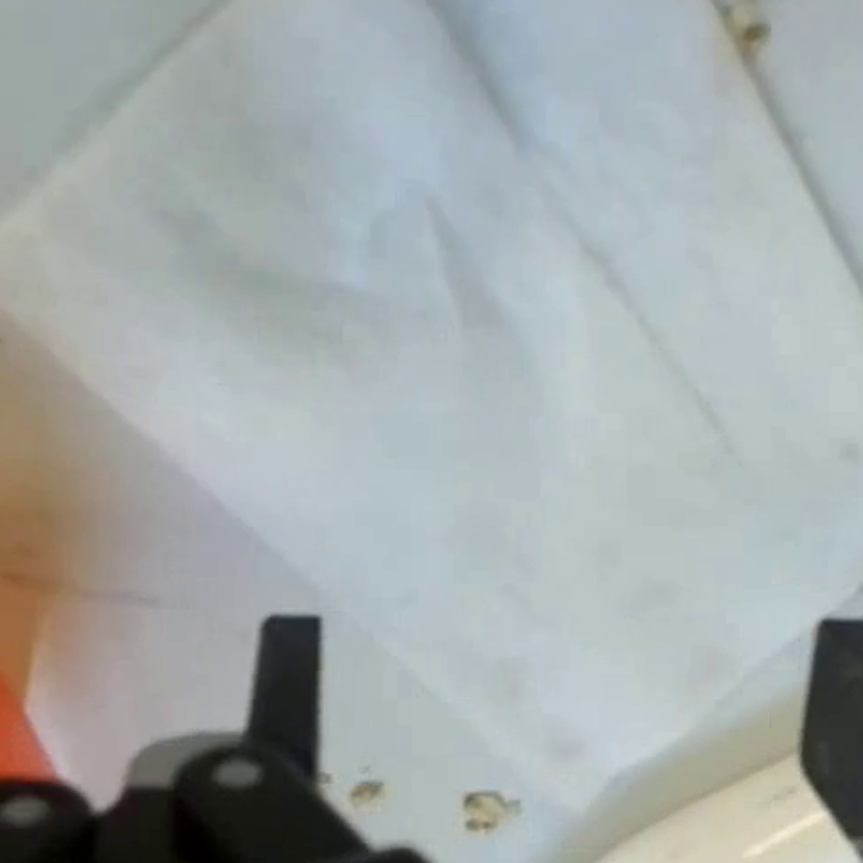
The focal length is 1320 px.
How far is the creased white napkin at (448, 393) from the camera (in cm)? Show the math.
Real span ≈ 9.6 cm
Edges: (277, 551), (762, 106)
Apparent span = √((762 − 277)² + (551 − 106)²) = 658 px
Distance from the camera = focal length × real span ÷ apparent span = 1320 × 9.6 ÷ 658 = 19.3 cm
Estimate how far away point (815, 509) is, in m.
0.241
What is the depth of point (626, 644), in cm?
24.8
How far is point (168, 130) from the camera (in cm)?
16.4
